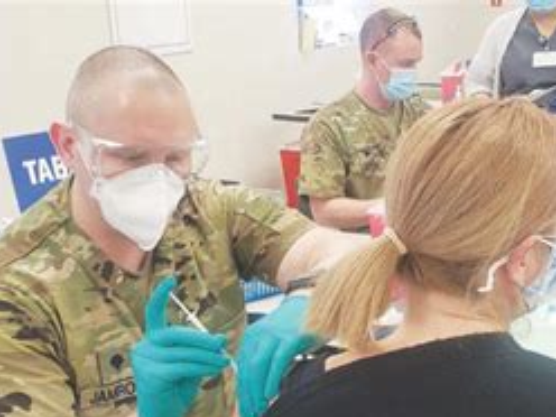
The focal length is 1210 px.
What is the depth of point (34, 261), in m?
1.516
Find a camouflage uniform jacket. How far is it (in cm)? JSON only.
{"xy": [84, 375], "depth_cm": 152.6}
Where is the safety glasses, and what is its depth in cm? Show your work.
Location: (142, 155)
Opposite edges: (84, 146), (207, 160)
Apparent size = √((207 - 84)² + (160 - 146)²) = 124 px
Physical size ≈ 15.9 cm
Distance from the camera = focal length × physical size / apparent size = 1210 × 15.9 / 124 = 155.2 cm
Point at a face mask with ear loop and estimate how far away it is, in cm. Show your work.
Location: (133, 196)
Opposite edges: (81, 149), (167, 225)
Apparent size = √((167 - 81)² + (225 - 149)²) = 115 px
Physical size ≈ 14.7 cm
Distance from the camera = focal length × physical size / apparent size = 1210 × 14.7 / 115 = 154.7 cm
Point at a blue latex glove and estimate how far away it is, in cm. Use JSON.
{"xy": [171, 366], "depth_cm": 135.2}
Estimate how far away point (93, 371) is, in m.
1.530
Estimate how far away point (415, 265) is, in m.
1.318
